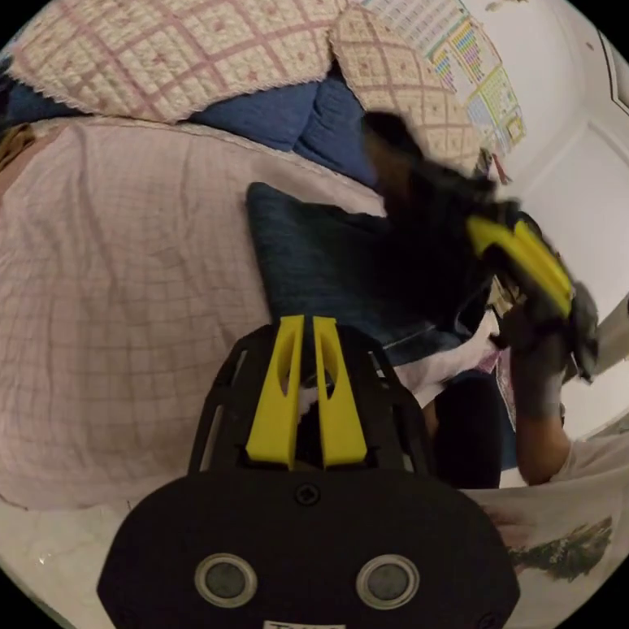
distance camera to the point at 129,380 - 15cm
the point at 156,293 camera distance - 19cm
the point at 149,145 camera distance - 31cm
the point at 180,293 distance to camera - 20cm
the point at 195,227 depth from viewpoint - 27cm
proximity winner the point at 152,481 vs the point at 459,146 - the point at 152,481
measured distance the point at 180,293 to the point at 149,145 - 39cm
